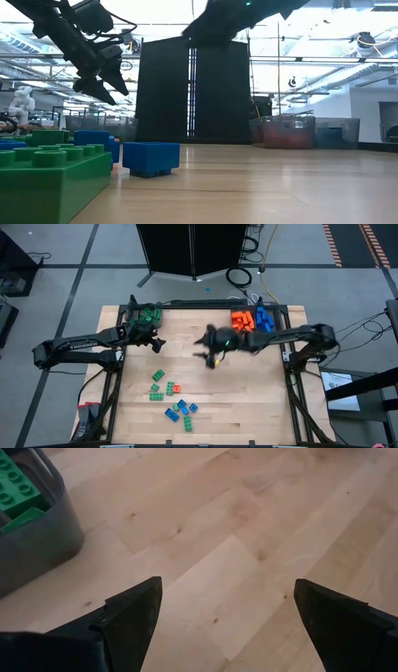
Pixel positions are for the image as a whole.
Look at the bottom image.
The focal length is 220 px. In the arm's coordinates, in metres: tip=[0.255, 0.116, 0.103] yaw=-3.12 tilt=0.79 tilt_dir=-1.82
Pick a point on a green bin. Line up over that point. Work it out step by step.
Green bin: at (31, 539)
Where the gripper would land: (190, 618)
Gap right in the image ≈ -0.119 m
Gap up in the image ≈ 0.039 m
Image right, in the arm's axes = (cos(yaw), sin(yaw)) = (cos(-3.12), sin(-3.12)) = (-1.000, -0.022)
Image up, in the arm's axes = (-sin(yaw), cos(yaw)) = (0.022, -1.000)
Move = gap right * image right + gap up * image up = -0.119 * (-1.000, -0.022) + 0.039 * (0.022, -1.000) = (0.120, -0.036) m
Target = tip + move = (0.255, 0.116) + (0.120, -0.036) = (0.375, 0.080) m
Length of the move = sqrt(0.120^2 + (-0.036)^2) = 0.125 m
Already lined up (within 0.02 m)? 0.125 >= 0.02, so no
